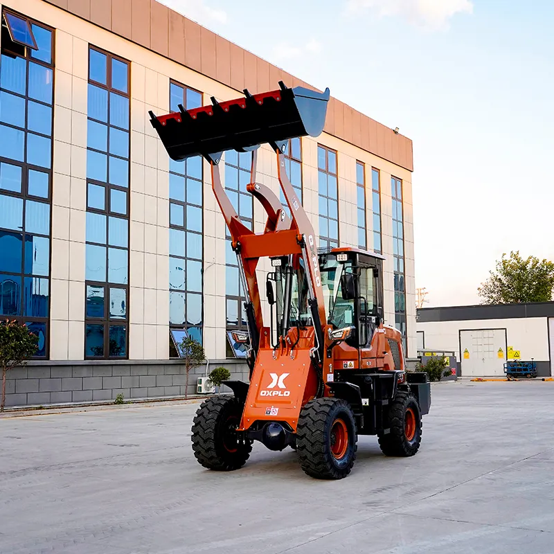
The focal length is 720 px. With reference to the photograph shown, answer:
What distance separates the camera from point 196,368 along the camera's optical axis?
99.8ft

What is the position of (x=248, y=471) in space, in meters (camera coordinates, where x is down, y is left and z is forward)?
(2.65, 0.38, 9.84)

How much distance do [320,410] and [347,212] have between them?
33.1 m

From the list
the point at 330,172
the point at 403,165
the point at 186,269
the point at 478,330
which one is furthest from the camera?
the point at 478,330

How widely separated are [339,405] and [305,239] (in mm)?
2198

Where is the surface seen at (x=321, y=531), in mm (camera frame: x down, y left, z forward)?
(2261, -397, 6430)

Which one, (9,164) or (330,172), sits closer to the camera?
(9,164)

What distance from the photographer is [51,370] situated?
24.3 meters

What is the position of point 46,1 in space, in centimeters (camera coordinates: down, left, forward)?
(-963, 808, 2531)

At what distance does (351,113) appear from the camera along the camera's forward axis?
42.2m

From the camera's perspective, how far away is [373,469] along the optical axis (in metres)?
9.96

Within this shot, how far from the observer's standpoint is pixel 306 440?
870cm

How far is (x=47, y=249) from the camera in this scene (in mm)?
24766

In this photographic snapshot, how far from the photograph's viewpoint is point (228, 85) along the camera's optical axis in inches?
1314

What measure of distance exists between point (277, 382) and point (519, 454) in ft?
14.5

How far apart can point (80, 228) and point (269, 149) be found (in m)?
13.6

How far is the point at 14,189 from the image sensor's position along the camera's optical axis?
24.0 metres

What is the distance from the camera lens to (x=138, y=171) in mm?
28547

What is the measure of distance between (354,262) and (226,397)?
8.99ft

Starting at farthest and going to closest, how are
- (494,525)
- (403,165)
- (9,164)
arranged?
(403,165)
(9,164)
(494,525)

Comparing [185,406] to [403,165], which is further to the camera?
[403,165]

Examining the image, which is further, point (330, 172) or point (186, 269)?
point (330, 172)

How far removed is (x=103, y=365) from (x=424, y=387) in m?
16.3
